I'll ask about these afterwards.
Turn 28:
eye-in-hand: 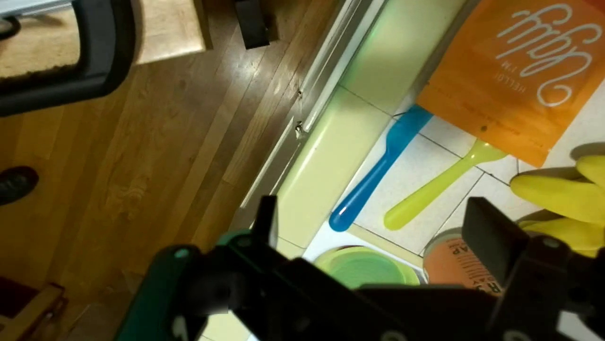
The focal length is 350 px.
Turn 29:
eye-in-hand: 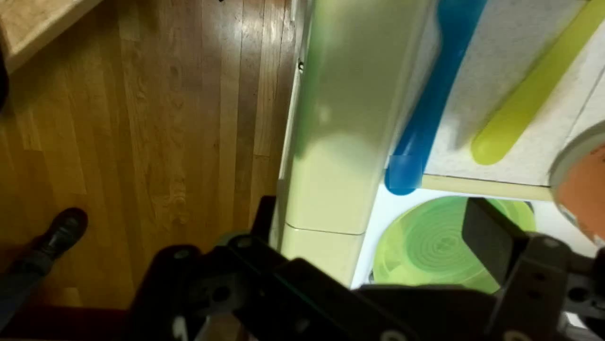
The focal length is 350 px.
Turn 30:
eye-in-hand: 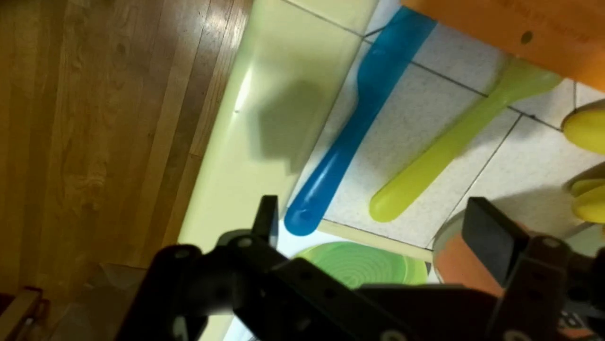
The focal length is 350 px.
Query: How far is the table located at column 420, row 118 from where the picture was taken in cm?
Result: ~20.2 centimetres.
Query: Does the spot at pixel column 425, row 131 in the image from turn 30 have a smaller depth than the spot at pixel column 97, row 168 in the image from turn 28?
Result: Yep.
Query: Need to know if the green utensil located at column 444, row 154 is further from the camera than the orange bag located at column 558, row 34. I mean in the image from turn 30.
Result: Yep.
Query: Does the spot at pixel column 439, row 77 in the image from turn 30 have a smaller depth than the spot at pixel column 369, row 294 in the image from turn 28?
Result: Nope.
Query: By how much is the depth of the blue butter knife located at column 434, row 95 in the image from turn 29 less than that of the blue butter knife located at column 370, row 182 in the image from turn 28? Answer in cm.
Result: 13.9 centimetres.
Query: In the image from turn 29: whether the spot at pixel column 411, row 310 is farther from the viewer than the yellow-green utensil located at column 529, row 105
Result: Nope.
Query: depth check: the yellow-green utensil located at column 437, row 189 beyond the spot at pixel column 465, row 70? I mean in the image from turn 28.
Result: Yep.
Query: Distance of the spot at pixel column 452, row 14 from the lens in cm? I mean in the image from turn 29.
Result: ~17.1 centimetres.
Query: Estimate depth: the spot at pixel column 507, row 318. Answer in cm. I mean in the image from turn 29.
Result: ~7.4 centimetres.
